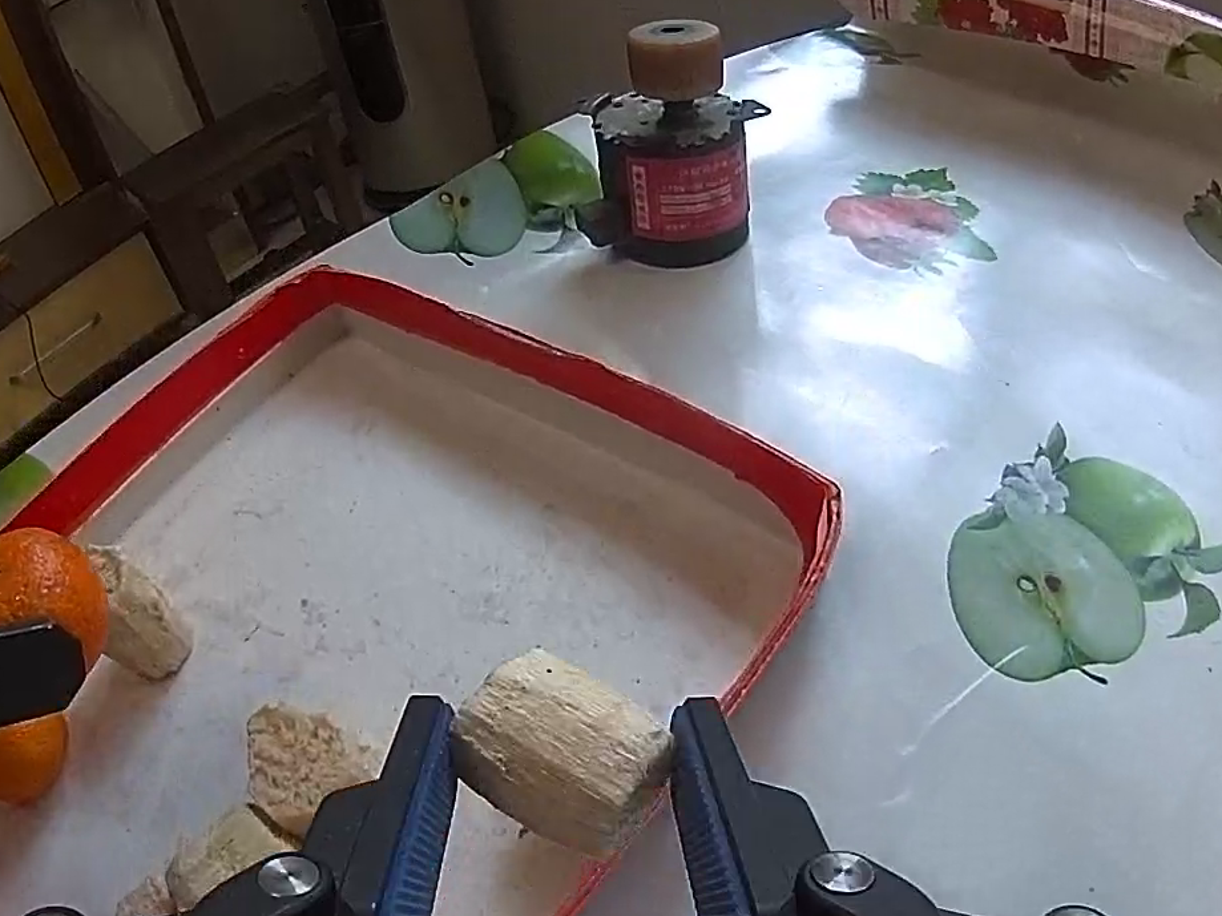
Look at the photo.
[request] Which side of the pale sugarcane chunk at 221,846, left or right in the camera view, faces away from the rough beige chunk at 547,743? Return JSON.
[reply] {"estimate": "left"}
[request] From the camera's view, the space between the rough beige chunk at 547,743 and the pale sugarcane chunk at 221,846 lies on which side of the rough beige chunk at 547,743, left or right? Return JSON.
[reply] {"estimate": "left"}
